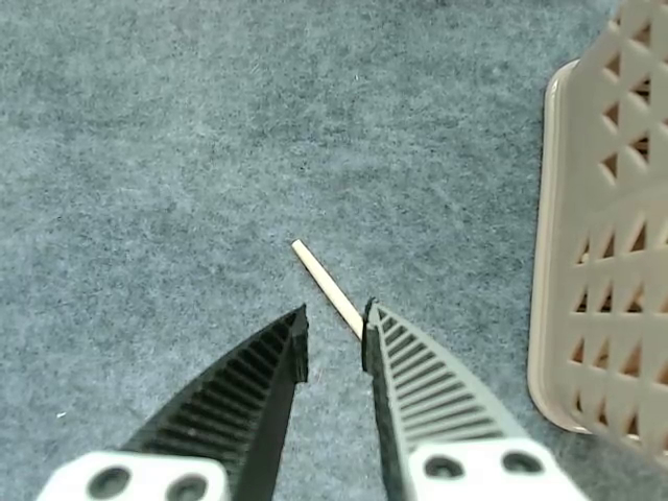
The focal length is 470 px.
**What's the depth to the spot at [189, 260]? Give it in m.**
approx. 0.191 m

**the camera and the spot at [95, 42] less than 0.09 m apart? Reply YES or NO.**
NO

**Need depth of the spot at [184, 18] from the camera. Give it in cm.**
approx. 20.6 cm

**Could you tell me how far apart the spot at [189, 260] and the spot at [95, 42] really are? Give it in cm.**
approx. 10.7 cm

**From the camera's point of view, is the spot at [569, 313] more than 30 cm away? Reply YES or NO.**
NO

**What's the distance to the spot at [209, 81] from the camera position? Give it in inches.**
approx. 7.9 in

